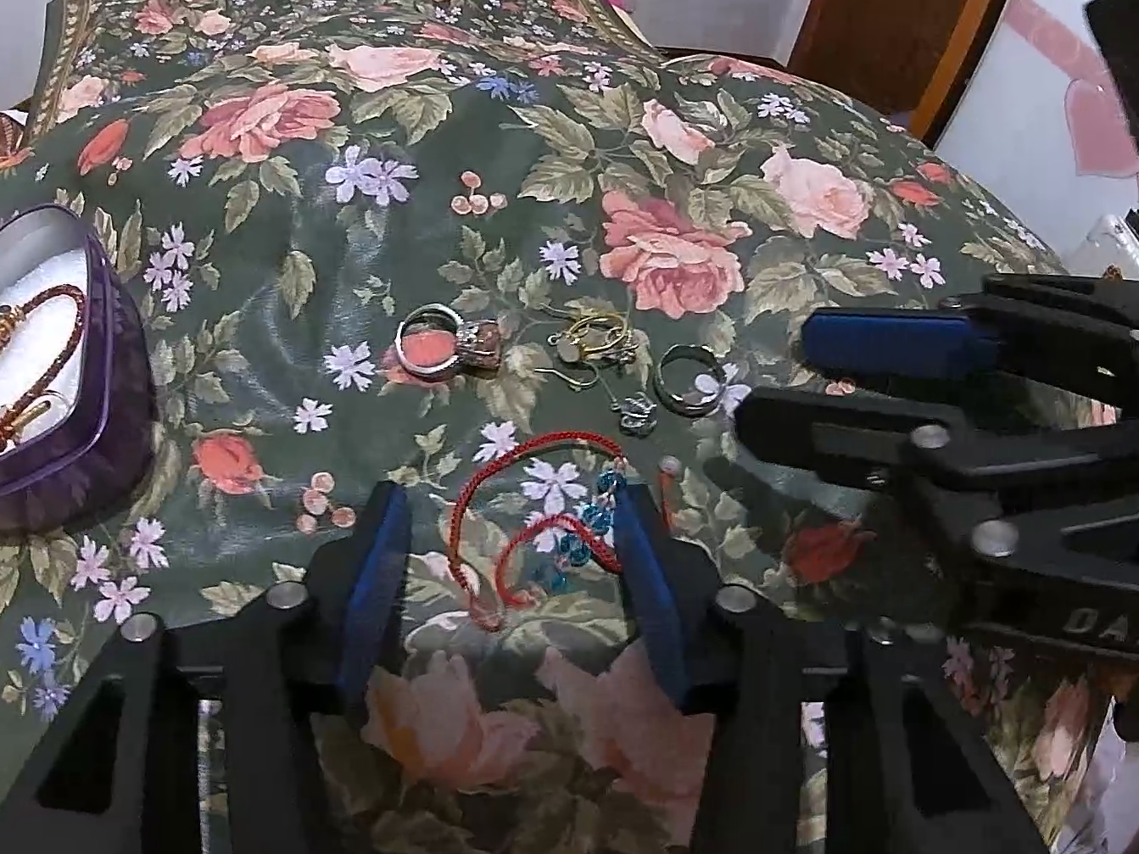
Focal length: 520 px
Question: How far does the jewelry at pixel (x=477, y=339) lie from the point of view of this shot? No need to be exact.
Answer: I'd estimate 15 centimetres.

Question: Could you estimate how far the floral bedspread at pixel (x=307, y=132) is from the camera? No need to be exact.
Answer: Close to 16 centimetres.

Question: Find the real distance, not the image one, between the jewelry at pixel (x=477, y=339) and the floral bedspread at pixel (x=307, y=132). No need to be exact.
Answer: That's roughly 9 centimetres.

